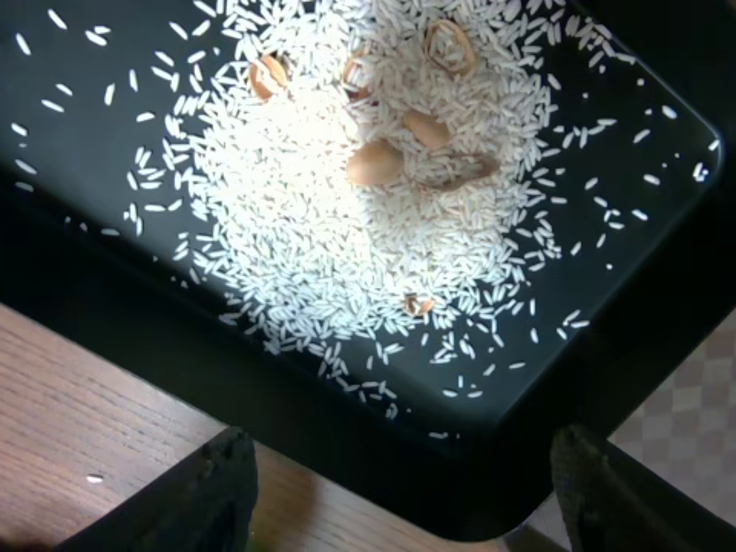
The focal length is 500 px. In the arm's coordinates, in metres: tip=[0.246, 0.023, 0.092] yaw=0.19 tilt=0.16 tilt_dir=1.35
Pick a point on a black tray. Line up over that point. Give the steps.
Black tray: at (466, 483)
Going straight down, the gripper lands at: (382, 286)
Gap right in the image: about 0.035 m
Gap up in the image: about -0.085 m
Image right, in the arm's axes = (cos(yaw), sin(yaw)) = (cos(0.19), sin(0.19)) = (0.982, 0.189)
Image up, in the arm's axes = (-sin(yaw), cos(yaw)) = (-0.189, 0.982)
Move = gap right * image right + gap up * image up = 0.035 * (0.982, 0.189) + (-0.085) * (-0.189, 0.982) = (0.050, -0.077) m
Goal = tip + move = (0.246, 0.023) + (0.050, -0.077) = (0.296, -0.054) m
Length of the move = sqrt(0.050^2 + (-0.077)^2) = 0.092 m
Lined up already (within 0.02 m)? 0.092 >= 0.02, so no
